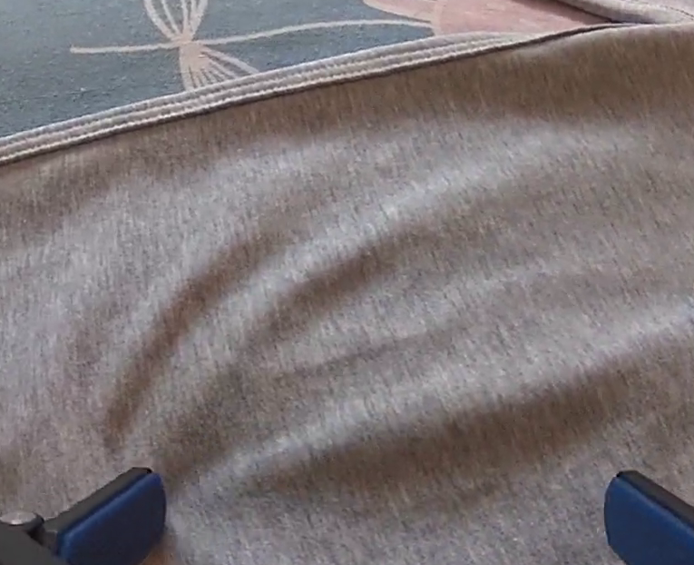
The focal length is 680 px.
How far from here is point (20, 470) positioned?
154mm

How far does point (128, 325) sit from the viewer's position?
17.6 centimetres

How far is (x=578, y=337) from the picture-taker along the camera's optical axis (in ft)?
0.588

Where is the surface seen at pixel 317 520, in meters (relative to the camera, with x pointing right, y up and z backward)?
(-0.007, -0.056, -0.153)

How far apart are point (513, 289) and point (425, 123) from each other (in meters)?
0.069

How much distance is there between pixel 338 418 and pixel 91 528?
0.073 m

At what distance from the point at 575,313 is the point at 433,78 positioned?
0.098m

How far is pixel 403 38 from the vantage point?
25.2 centimetres

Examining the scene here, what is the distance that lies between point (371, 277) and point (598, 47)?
0.132 meters

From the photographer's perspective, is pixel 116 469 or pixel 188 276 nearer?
pixel 116 469

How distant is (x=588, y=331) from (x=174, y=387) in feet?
0.371

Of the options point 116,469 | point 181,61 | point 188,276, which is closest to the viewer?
point 116,469

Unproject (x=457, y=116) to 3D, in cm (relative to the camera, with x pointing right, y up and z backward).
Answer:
(3.8, 5.7, -22.6)

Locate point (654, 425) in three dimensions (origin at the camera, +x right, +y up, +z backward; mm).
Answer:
(83, -38, -167)

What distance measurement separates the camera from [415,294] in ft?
0.611

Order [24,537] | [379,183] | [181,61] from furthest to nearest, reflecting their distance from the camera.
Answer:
[181,61] > [379,183] > [24,537]

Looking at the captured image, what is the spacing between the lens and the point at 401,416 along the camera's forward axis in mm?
165

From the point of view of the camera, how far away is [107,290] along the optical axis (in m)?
0.182

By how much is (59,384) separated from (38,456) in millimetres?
20

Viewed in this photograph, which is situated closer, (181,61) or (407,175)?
(407,175)

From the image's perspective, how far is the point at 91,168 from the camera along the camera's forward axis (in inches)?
8.09

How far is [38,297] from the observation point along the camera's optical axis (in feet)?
0.594
